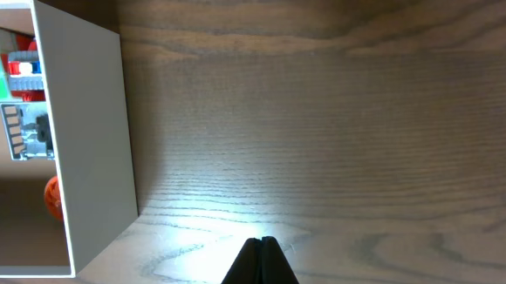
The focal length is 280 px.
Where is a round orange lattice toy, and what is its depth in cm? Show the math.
Pixel: (53, 201)
Edge pixels: (49, 180), (55, 217)
Apparent span = sqrt((55 - 49)^2 + (217 - 180)^2) = 37 px
True span: about 4.1 cm
Depth = focal length * true span / apparent span = 280 * 4.1 / 37 = 31.0 cm
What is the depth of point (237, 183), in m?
0.290
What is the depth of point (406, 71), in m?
0.261
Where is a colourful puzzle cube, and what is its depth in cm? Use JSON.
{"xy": [3, 42], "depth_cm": 21.8}
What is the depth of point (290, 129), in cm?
27.7
